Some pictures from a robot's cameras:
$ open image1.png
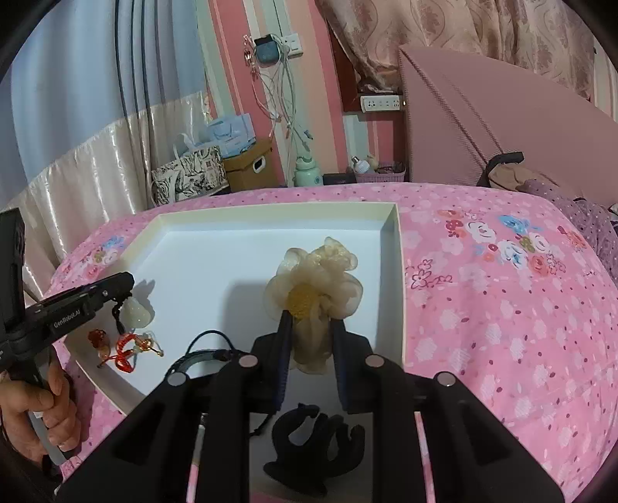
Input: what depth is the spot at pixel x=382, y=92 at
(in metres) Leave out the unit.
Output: 0.694
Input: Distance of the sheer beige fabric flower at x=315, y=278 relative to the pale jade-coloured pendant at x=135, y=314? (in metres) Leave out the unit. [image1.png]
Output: 0.190
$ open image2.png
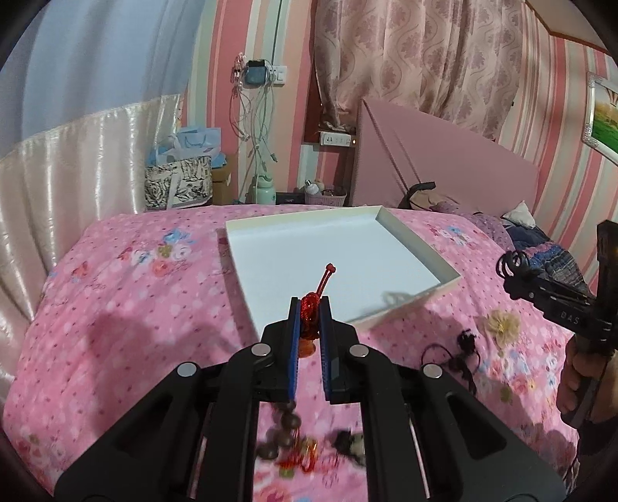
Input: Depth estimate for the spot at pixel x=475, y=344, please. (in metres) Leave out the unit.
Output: 0.258
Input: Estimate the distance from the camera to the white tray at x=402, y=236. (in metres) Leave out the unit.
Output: 0.443
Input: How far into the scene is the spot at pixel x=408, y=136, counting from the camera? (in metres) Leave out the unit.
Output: 0.995
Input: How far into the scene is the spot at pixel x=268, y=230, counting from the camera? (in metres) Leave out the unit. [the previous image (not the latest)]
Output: 0.272
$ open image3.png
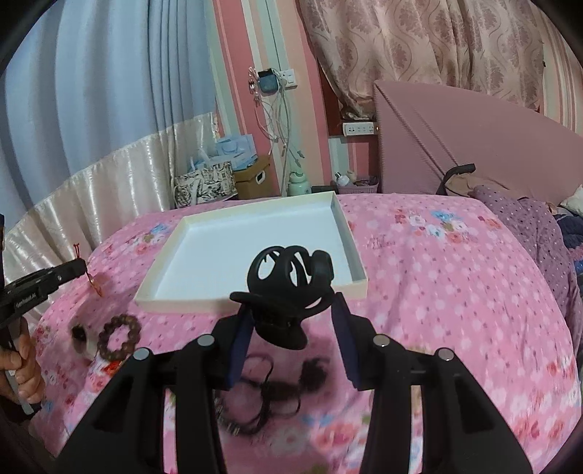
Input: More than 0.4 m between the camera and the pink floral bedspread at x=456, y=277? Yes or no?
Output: No
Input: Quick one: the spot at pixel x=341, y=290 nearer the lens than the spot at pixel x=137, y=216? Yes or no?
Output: Yes
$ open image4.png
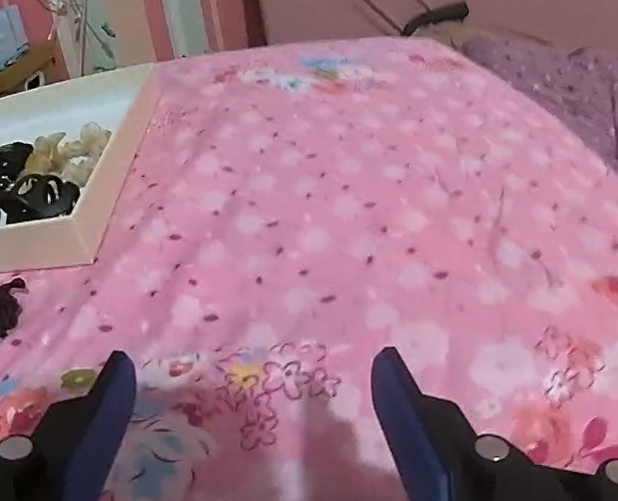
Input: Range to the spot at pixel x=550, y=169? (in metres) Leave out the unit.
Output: 0.270
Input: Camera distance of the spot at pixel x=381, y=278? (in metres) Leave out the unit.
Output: 0.211
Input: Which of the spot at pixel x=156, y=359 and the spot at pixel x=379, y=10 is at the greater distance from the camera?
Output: spot at pixel x=379, y=10
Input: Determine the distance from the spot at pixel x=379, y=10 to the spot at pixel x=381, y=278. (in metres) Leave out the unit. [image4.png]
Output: 0.912
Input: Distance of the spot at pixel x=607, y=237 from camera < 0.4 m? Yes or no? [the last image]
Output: Yes
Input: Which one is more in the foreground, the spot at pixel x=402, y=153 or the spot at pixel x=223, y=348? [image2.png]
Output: spot at pixel x=223, y=348
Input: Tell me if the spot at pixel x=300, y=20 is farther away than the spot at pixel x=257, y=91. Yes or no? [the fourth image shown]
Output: Yes
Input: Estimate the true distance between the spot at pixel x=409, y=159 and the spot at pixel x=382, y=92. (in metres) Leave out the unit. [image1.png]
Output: 0.276
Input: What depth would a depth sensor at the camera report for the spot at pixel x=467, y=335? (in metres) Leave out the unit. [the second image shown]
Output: 0.265
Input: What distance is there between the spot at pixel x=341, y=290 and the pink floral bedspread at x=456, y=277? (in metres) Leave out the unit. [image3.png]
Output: 0.163
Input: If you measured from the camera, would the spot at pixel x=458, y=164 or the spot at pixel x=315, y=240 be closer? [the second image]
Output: spot at pixel x=315, y=240
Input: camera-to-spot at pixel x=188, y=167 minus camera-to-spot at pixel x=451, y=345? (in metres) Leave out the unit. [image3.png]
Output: 0.711
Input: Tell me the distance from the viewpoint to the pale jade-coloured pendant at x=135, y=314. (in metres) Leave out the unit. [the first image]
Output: 0.184
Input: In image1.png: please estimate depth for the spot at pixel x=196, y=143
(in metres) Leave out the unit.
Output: 0.813
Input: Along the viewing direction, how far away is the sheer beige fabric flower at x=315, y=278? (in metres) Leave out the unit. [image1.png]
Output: 0.127
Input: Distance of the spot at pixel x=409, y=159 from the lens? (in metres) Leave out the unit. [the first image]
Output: 0.731
